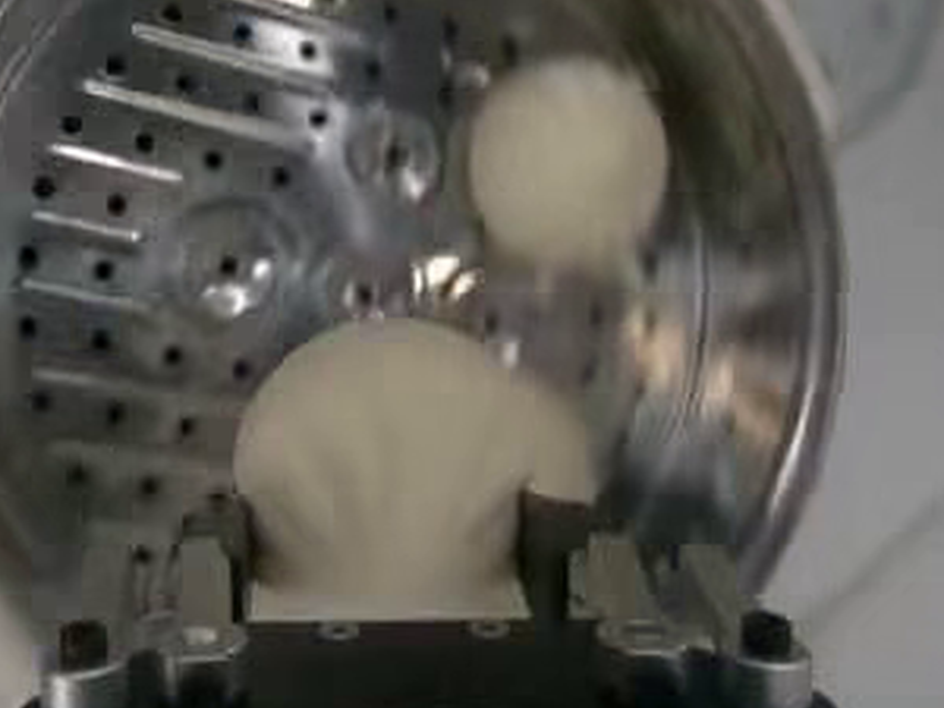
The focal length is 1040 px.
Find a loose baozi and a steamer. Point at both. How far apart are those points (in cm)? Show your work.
Loose baozi: pixel (567, 155), depth: about 35.7 cm
Steamer: pixel (174, 162), depth: about 35.7 cm
Gap in the image plane: about 13.5 cm
Depth gap = 35.7 - 35.7 = 0.0 cm
Straight-line distance = sqrt(gap in the image plane^2 + depth gap^2) = sqrt(13.5^2 + 0.0^2) = 13.5 cm
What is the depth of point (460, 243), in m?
0.385
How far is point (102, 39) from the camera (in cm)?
34.9
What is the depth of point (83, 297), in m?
0.349
